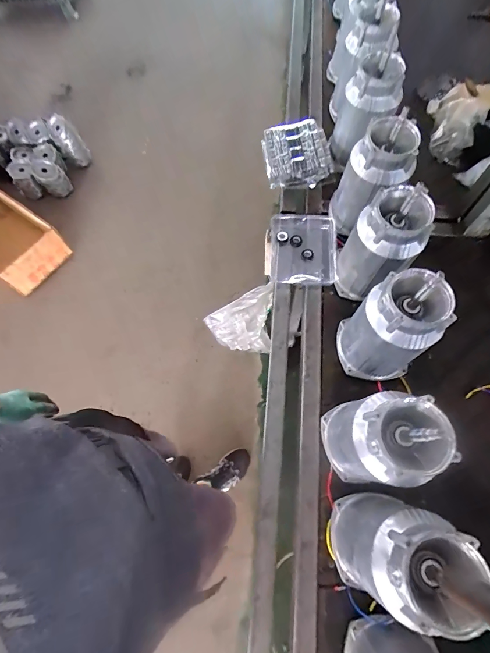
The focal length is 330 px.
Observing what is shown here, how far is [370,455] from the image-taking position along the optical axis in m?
0.42

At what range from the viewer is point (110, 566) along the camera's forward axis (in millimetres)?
269

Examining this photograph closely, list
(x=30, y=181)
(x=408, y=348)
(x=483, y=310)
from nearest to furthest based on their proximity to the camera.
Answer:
(x=408, y=348) < (x=483, y=310) < (x=30, y=181)

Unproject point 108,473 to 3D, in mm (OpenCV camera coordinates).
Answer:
(-153, 165, 366)

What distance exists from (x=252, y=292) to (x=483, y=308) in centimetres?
80.3

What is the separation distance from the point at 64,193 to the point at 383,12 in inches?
75.69

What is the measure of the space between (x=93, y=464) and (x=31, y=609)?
6.98 inches

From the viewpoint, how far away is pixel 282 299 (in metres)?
0.69

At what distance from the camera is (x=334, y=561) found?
518mm

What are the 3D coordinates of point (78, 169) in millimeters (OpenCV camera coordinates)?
(-1067, -1004, 2087)

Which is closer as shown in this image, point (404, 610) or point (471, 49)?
point (404, 610)

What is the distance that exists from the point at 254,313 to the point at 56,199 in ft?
5.04

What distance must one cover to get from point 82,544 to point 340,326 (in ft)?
1.79

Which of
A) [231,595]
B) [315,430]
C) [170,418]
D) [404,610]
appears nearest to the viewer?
[404,610]

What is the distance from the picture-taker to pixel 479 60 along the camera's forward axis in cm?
118.5

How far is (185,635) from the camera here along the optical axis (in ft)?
3.41

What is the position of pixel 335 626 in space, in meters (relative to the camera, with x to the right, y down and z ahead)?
(0.136, 0.452, 0.491)

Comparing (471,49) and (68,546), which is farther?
(471,49)

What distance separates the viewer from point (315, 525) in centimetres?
53.7

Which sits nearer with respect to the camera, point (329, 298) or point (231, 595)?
point (329, 298)

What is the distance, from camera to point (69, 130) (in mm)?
1940

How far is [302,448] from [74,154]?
2194 mm

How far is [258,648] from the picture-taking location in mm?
484
